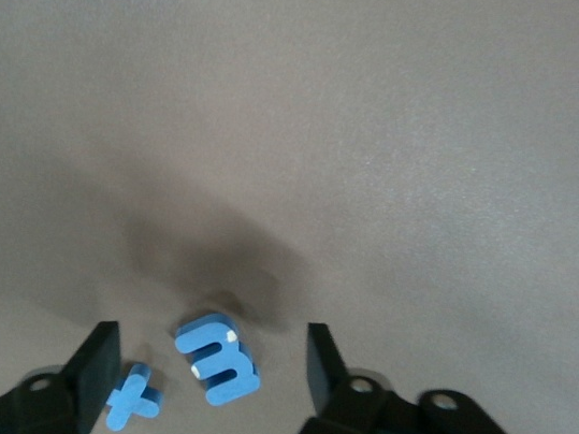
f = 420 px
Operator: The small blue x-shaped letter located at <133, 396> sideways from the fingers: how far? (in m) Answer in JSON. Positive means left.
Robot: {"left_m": 0.032}
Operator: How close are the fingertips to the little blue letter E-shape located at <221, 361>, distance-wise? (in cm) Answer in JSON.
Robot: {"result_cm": 0.5}
